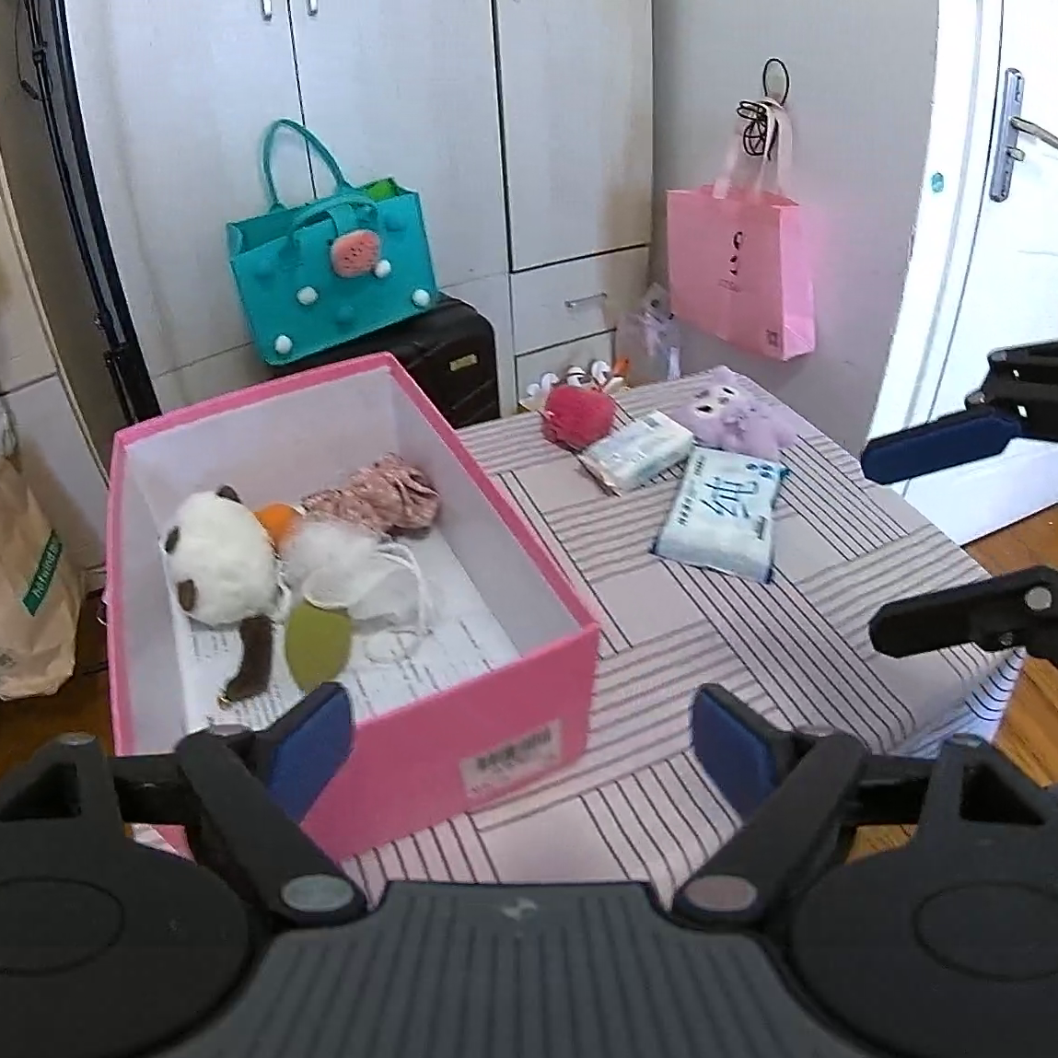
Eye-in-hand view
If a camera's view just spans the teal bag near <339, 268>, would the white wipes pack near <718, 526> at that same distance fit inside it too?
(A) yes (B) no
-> A
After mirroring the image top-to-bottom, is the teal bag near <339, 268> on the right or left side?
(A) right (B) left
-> B
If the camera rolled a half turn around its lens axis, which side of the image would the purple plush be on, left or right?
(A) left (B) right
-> A
